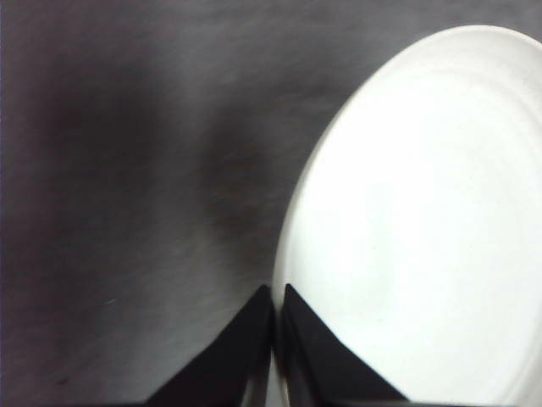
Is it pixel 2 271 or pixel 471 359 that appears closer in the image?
pixel 471 359

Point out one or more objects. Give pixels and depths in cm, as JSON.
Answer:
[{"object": "cream plate", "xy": [415, 230], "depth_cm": 15.7}]

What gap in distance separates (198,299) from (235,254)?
39mm

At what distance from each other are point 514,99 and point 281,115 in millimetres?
172

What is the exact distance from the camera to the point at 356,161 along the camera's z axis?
0.14 metres

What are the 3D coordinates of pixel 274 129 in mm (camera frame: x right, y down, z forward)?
(-2, -59, 303)

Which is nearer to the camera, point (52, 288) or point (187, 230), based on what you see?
point (52, 288)

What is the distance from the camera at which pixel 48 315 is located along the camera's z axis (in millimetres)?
219

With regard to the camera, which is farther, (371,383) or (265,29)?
(265,29)

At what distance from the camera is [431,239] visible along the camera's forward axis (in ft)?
0.53

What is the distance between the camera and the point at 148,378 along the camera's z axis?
23.1cm

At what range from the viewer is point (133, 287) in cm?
23.8

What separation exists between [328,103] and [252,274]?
16.0 centimetres

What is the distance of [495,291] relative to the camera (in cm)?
18.4

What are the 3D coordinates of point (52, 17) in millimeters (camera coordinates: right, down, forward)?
(-150, -125, 257)

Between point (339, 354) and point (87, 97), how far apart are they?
9.57 inches

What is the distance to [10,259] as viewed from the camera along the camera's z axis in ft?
0.72

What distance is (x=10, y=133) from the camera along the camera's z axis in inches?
9.16
